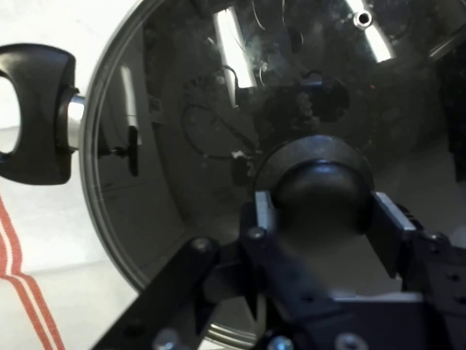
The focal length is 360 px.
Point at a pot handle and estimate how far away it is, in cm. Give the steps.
Position in the image: (39, 116)
Endpoints: (6, 178), (27, 43)
Size in pixels = sqrt((27 - 6)**2 + (178 - 43)**2) = 137 px
Physical size ~ 8.2 cm
Depth = focal length * physical size / size in pixels = 360 * 8.2 / 137 = 21.5 cm
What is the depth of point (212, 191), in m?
0.22
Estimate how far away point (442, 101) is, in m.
0.20
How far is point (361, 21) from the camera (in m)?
0.19
